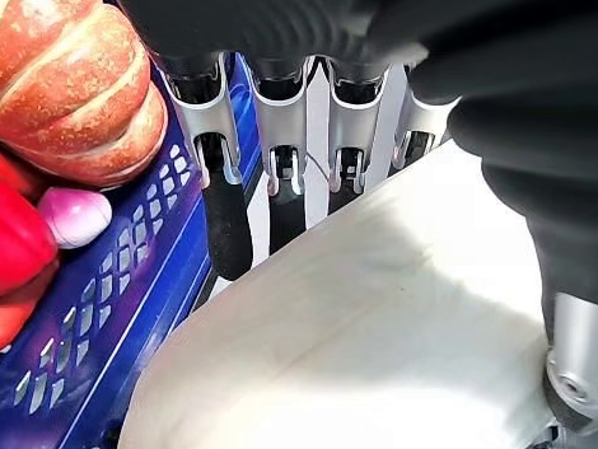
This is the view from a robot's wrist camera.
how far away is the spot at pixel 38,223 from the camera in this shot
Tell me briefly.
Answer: 330 mm, roughly.
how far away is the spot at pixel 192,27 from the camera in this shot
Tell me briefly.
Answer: 77 mm, roughly.
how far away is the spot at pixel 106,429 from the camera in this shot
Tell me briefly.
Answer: 236 mm, roughly.
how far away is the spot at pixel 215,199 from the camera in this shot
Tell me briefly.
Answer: 139 mm, roughly.
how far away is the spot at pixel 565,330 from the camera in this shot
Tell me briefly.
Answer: 73 mm, roughly.
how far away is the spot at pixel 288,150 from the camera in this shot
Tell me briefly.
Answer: 146 mm, roughly.
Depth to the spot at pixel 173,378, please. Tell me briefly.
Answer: 97 mm.
